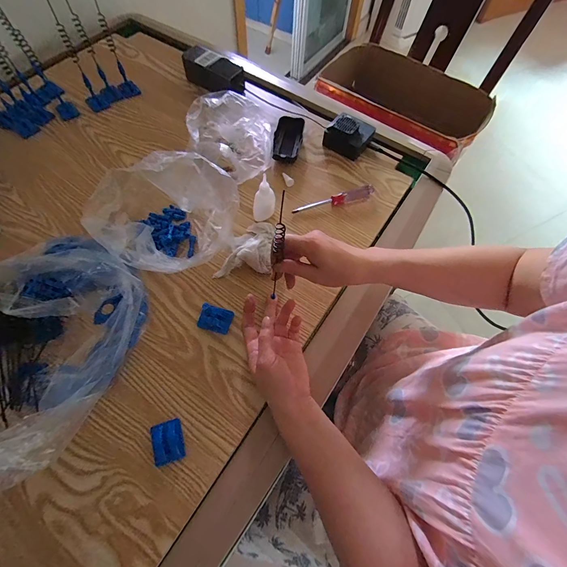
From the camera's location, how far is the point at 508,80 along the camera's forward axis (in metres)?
2.08

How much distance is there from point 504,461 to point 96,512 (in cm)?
40.9

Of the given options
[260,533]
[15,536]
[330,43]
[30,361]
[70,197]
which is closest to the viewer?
[15,536]

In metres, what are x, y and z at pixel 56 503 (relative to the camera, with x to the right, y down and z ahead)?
(-0.252, 0.244, 0.337)

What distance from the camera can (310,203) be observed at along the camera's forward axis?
21.02 inches

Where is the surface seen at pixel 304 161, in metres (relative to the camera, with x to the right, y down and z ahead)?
(0.040, -0.233, 0.581)

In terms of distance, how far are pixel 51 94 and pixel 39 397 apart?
614 mm

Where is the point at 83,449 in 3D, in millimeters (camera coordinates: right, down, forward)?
(-235, 195, 357)

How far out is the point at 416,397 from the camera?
0.39 metres

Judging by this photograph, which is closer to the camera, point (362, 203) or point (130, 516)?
point (130, 516)

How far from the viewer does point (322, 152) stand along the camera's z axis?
59.6 cm

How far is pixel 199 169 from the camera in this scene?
465mm

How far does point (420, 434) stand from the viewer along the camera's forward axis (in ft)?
1.16

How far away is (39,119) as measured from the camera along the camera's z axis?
0.60 metres

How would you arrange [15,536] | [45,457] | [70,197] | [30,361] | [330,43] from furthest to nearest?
[330,43] → [70,197] → [30,361] → [15,536] → [45,457]

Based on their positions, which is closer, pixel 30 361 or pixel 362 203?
pixel 30 361

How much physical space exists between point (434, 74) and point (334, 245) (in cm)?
77.2

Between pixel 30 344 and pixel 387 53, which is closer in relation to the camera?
pixel 30 344

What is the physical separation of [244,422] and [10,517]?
0.26 meters

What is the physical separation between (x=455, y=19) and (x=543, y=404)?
1.46 m

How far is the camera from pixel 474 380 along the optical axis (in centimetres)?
31.2

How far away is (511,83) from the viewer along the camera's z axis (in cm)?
206.2

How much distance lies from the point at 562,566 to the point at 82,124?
2.827 ft
